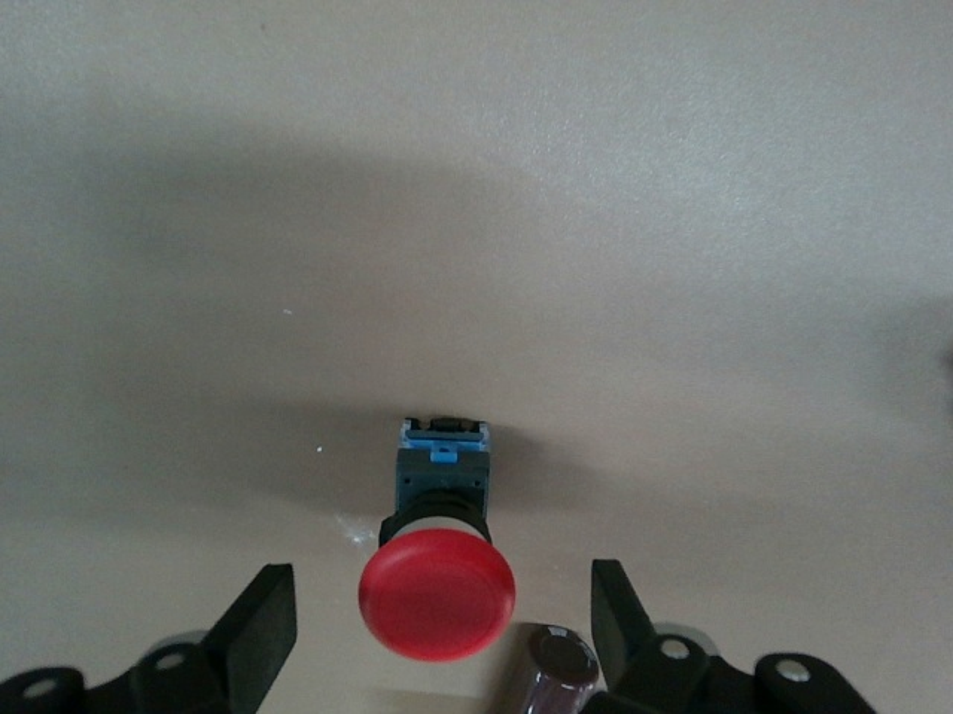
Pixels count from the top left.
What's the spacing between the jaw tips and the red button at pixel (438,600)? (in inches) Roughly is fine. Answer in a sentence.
Distance from the claw tips to the red button at pixel (438,600) is estimated at 1 inch.
